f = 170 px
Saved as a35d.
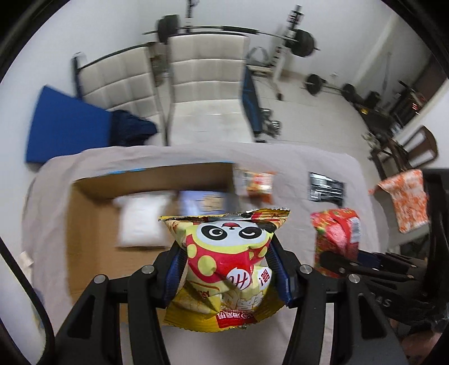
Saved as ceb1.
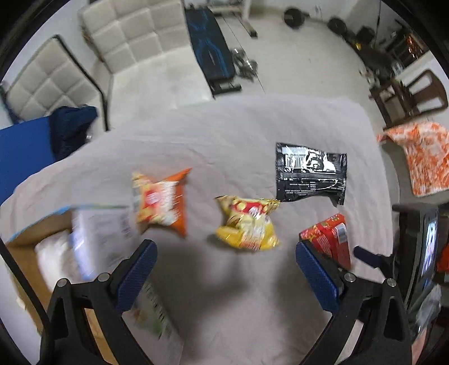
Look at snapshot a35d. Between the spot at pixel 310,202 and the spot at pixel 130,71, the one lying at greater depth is the spot at pixel 130,71.
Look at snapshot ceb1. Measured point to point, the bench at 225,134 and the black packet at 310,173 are 13.4 centimeters apart.
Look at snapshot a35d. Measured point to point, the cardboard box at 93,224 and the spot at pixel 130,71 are 70.4 centimeters apart.
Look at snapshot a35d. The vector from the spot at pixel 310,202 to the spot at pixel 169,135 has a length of 69.2 centimeters.
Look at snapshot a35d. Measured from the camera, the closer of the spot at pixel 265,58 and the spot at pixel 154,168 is the spot at pixel 154,168.
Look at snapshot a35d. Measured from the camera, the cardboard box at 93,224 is 30.4 centimeters away.
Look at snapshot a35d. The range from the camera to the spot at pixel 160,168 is 27.4 centimeters.
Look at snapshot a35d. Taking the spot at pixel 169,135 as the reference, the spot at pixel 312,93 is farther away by 99.2 centimeters.
